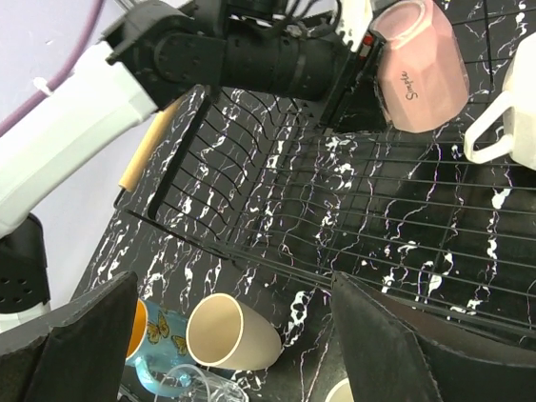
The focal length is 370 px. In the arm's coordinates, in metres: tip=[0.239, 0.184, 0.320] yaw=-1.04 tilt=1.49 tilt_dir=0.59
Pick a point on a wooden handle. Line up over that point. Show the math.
Wooden handle: pixel (151, 138)
Going straight down, the gripper lands at: (422, 397)
Offset right in the picture ≈ -0.195 m
Offset up in the picture ≈ 0.298 m
Picture right, in the arm's axes = (cos(yaw), sin(yaw)) = (cos(-1.04), sin(-1.04)) = (0.506, -0.862)
Picture up, in the arm's axes = (-sin(yaw), cos(yaw)) = (0.862, 0.506)
Move = offset right × picture right + offset up × picture up = -0.195 × (0.506, -0.862) + 0.298 × (0.862, 0.506) = (0.158, 0.319) m
Goal = tip + move = (0.239, 0.184) + (0.158, 0.319) = (0.397, 0.503) m
Distance to move = √(0.158² + 0.319²) = 0.356 m
Lined up before the move (within 0.02 m)? 0.356 ≥ 0.02, so no
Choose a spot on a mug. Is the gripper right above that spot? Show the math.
Mug: pixel (158, 345)
Going straight down, the gripper lands at: (422, 397)
Offset right in the picture ≈ -0.271 m
Offset up in the picture ≈ 0.078 m
Picture right, in the arm's axes = (cos(yaw), sin(yaw)) = (cos(-1.04), sin(-1.04)) = (0.506, -0.862)
Picture up, in the arm's axes = (-sin(yaw), cos(yaw)) = (0.862, 0.506)
Move = offset right × picture right + offset up × picture up = -0.271 × (0.506, -0.862) + 0.078 × (0.862, 0.506) = (-0.070, 0.273) m
Goal = tip + move = (0.239, 0.184) + (-0.070, 0.273) = (0.169, 0.457) m
Distance to move = √((-0.070)² + 0.273²) = 0.282 m
Lined up (within 0.02 m)? 0.282 ≥ 0.02, so no
